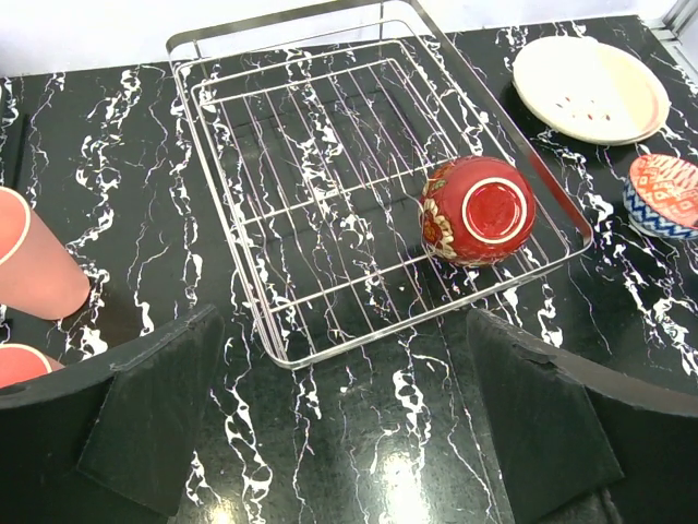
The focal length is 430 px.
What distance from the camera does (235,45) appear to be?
614 mm

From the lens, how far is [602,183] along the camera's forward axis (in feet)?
1.799

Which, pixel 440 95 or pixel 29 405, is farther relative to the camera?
pixel 440 95

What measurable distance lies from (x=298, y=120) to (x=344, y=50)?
0.157 metres

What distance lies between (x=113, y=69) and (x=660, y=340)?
774 millimetres

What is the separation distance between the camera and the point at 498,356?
0.125 meters

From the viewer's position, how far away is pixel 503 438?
0.121 m

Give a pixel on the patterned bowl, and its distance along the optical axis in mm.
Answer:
[665,194], 502 mm

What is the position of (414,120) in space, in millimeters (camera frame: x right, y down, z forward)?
(88, -199, 582)

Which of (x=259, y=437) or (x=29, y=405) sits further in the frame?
(x=259, y=437)

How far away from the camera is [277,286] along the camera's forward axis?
0.461 metres

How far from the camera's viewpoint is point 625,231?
51.7 cm

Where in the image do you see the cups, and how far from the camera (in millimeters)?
[33,262], 349 millimeters

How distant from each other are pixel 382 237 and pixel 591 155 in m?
0.321

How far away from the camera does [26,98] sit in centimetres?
56.4

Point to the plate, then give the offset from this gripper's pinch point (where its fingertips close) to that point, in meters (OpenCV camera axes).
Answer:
[589,87], offset (0.342, -0.273, 0.449)

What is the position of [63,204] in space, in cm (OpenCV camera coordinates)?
(-33.6, -7.2, 49.3)

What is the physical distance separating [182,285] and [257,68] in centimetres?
34.8

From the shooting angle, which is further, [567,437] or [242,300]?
[242,300]

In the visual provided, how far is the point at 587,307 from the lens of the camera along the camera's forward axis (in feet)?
1.538
